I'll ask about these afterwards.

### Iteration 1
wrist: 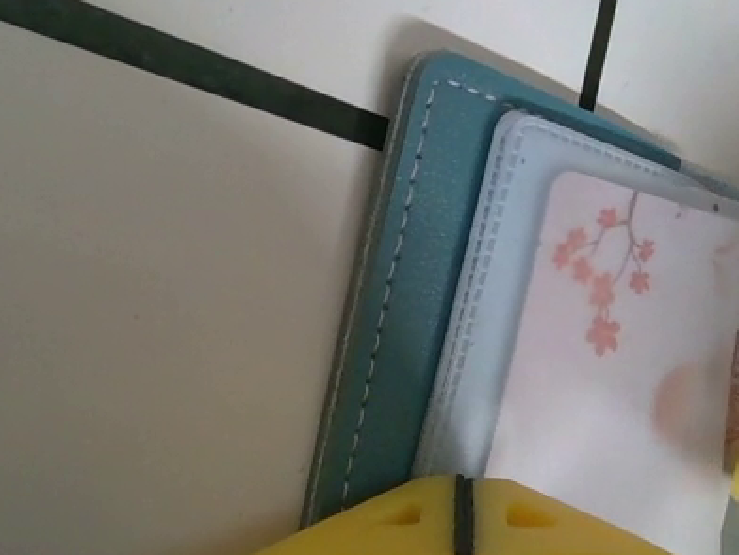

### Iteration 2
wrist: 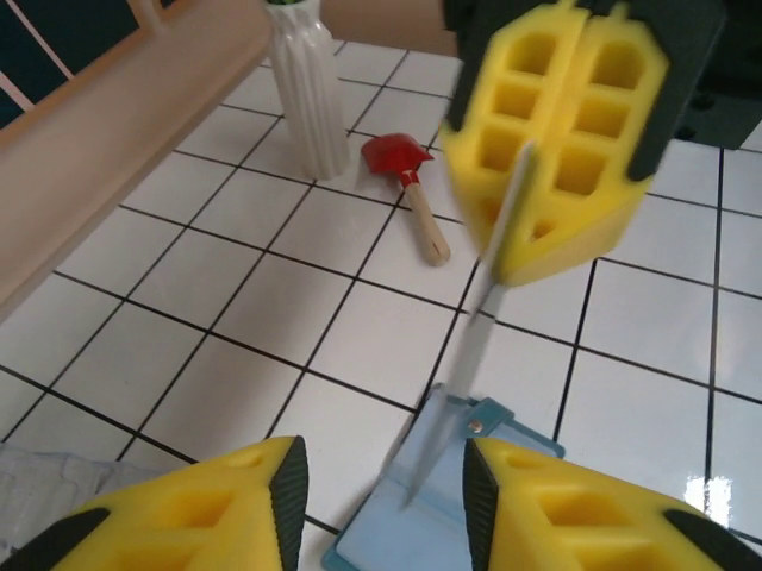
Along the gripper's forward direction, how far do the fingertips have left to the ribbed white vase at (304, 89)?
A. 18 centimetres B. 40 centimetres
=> B.
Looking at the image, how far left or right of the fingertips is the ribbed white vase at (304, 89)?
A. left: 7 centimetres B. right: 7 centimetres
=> A.
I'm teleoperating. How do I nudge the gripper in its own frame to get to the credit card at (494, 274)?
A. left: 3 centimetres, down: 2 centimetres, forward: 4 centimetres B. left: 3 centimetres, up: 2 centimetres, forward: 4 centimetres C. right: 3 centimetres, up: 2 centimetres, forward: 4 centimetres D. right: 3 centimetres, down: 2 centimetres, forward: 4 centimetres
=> C.
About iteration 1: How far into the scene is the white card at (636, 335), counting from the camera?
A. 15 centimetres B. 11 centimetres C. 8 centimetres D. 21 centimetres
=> B.
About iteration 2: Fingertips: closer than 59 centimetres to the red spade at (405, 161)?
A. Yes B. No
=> A.
